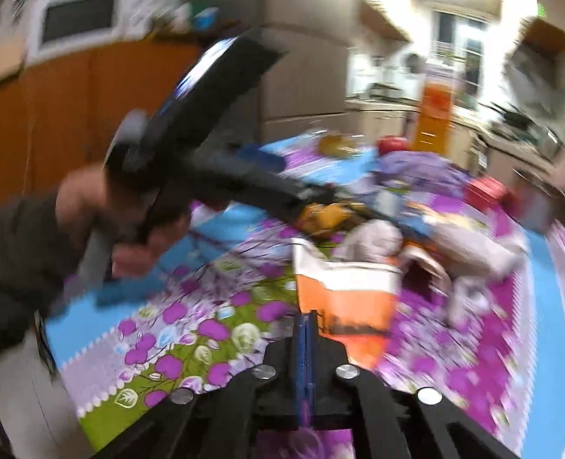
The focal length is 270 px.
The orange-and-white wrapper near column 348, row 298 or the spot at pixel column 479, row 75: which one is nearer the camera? orange-and-white wrapper near column 348, row 298
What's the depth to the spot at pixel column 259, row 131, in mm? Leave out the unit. 882
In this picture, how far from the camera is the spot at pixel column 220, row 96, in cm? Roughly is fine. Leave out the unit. 13
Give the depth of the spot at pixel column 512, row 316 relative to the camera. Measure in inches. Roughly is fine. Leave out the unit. 7
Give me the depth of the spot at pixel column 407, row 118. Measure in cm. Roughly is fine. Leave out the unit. 240
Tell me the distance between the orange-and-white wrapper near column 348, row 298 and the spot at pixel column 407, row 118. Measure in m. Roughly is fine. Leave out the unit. 2.85
